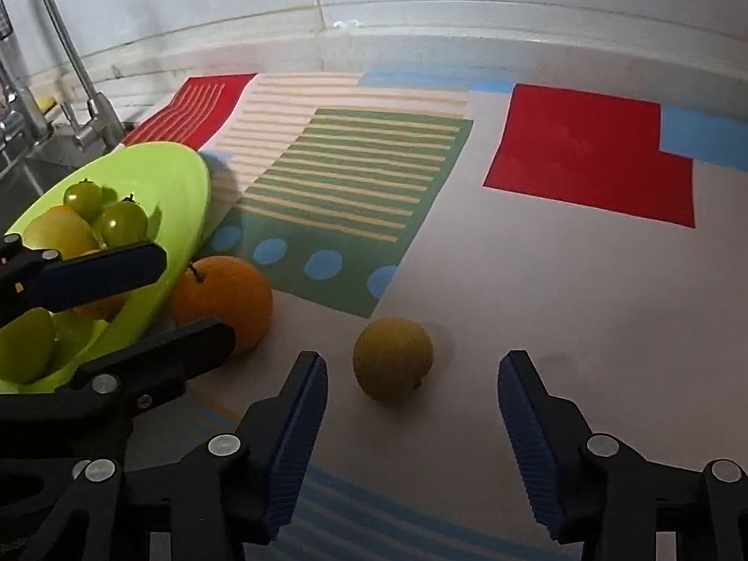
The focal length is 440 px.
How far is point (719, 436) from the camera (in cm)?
11.1
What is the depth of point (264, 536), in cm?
6.0
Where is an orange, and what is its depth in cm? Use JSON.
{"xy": [228, 291], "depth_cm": 14.7}
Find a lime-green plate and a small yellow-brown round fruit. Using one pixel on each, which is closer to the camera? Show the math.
Lime-green plate: pixel (165, 178), depth ≈ 23.9 cm
Small yellow-brown round fruit: pixel (391, 349), depth ≈ 13.3 cm
Depths: 13.3 < 23.9
Closer to the camera: small yellow-brown round fruit
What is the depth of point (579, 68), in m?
0.231
